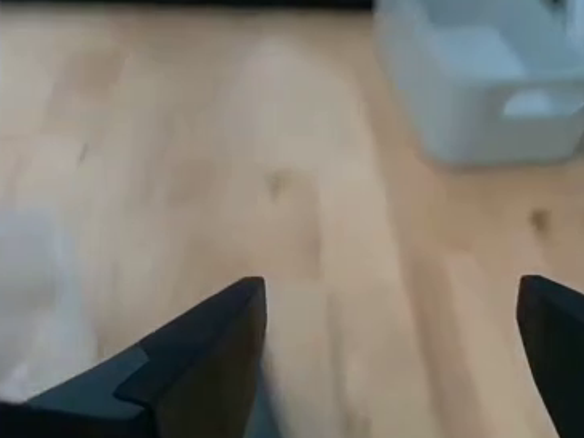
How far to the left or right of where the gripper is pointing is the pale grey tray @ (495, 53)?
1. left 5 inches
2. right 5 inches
2.
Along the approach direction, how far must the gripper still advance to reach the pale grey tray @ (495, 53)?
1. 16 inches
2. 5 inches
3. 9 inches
1.
